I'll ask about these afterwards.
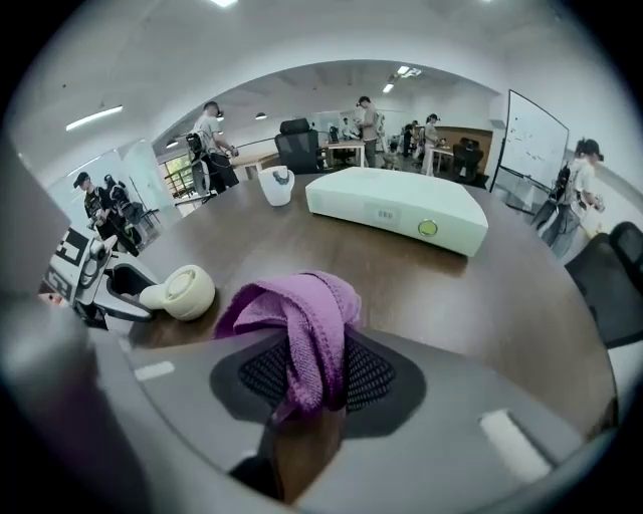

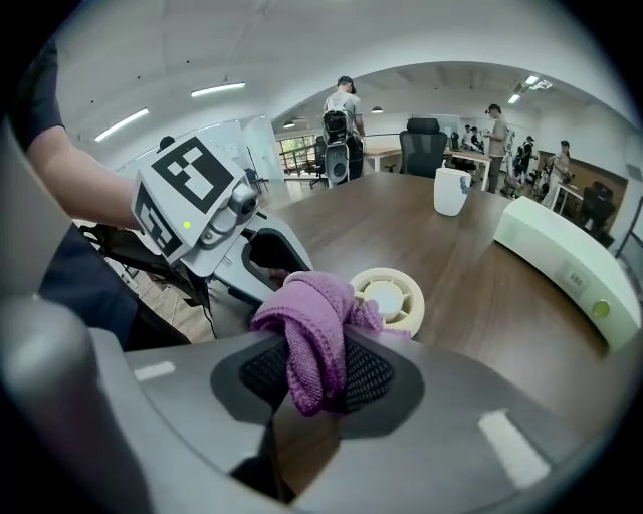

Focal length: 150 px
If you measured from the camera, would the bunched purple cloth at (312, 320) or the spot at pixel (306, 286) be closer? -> The bunched purple cloth at (312, 320).
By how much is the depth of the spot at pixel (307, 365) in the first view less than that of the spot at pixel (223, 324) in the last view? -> 0.087 m.
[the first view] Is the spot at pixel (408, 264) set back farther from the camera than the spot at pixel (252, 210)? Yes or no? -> No.
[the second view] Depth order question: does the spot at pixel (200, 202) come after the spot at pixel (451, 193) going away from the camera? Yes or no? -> No.
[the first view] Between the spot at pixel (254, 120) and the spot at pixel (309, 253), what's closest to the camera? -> The spot at pixel (309, 253).
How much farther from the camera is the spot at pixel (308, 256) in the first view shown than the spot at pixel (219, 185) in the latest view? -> 0.123 m.
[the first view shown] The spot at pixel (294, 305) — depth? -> Approx. 0.088 m.
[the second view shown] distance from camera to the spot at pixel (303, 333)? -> Approx. 0.080 m.
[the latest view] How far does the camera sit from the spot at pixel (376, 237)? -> Approx. 0.260 m.
